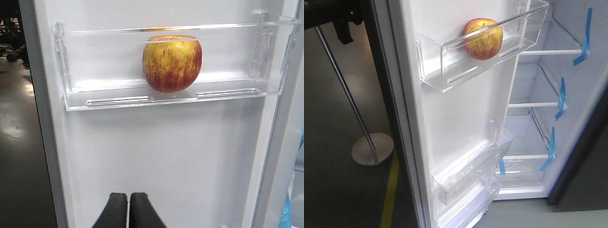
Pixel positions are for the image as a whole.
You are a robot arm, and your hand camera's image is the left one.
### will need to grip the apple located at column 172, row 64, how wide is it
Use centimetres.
7.1 cm.

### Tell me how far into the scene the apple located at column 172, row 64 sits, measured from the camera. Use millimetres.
350 mm.

